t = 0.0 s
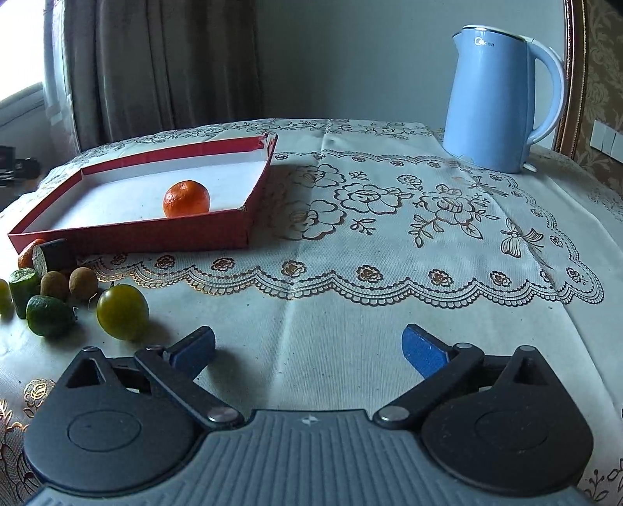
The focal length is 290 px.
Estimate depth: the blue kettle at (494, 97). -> 31.6 centimeters.
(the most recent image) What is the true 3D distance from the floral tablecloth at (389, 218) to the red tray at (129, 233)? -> 22.7 centimeters.
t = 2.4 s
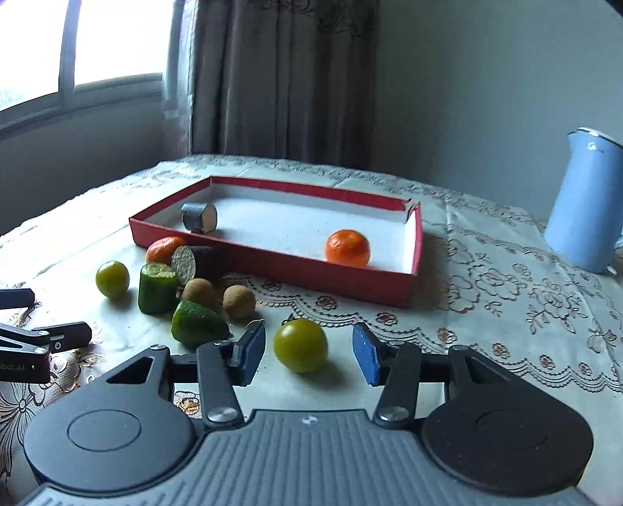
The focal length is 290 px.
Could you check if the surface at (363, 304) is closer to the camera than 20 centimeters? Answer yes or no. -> No.
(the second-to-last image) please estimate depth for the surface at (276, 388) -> 13.5 centimeters.
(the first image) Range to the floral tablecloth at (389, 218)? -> 25.5 centimeters.
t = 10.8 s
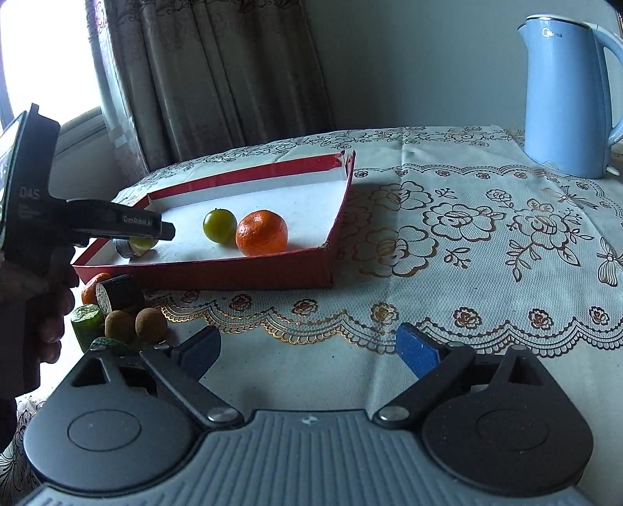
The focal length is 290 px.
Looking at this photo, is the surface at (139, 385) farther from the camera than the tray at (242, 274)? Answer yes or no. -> No.
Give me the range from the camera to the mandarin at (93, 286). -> 21.8 centimeters.
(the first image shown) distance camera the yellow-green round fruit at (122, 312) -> 14.3 centimeters.
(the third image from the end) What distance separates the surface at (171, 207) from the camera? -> 23.1 centimeters.
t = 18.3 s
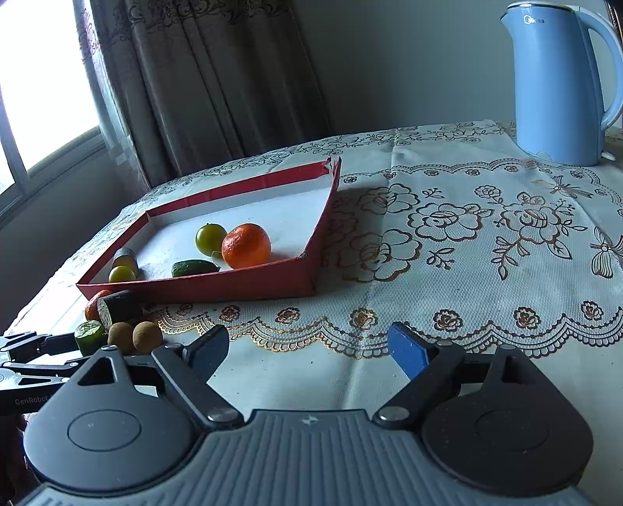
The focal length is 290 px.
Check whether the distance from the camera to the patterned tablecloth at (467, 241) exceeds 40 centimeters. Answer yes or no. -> No.
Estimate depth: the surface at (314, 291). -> 21.0 centimeters.
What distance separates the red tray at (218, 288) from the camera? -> 21.9 centimeters.
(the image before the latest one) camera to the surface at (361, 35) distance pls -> 90.7 centimeters.
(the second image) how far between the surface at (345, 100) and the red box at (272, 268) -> 115.2 centimeters.
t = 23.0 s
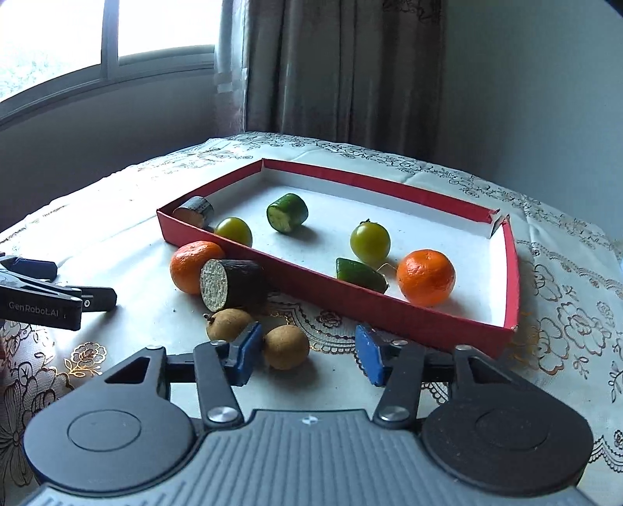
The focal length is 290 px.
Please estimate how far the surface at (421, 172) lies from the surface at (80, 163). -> 97.8 centimeters.
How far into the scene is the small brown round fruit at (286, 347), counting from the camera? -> 15.5 centimeters.
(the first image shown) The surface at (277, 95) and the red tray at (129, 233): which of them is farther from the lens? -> The surface at (277, 95).
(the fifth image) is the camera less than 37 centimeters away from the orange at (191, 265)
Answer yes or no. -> Yes.
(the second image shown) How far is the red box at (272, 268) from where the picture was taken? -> 25.8 centimeters.
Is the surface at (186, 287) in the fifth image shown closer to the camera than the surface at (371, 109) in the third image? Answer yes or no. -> Yes.
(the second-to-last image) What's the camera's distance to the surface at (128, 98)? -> 65.7 centimeters.
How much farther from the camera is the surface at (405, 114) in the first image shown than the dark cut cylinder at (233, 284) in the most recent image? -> 79.5 centimeters.
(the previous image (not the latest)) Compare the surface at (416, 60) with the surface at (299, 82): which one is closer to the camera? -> The surface at (416, 60).
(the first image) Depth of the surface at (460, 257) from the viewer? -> 21.1 centimeters.
